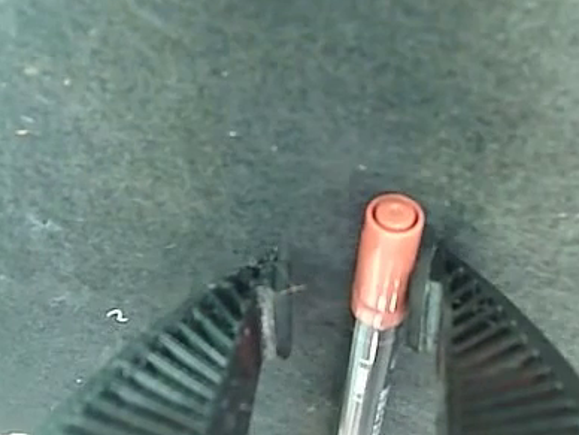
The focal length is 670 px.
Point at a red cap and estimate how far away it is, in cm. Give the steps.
Location: (385, 251)
Endpoints: (357, 255), (414, 266)
Size in pixels = √((414 − 357)² + (266 − 255)²) = 58 px
Actual size ≈ 1.1 cm
Depth = focal length × actual size ÷ size in pixels = 670 × 1.1 ÷ 58 = 12.7 cm
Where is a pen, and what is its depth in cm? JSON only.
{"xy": [363, 378], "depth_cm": 14.3}
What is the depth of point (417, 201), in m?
0.12
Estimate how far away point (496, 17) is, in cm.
9.4
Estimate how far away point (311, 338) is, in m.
0.15
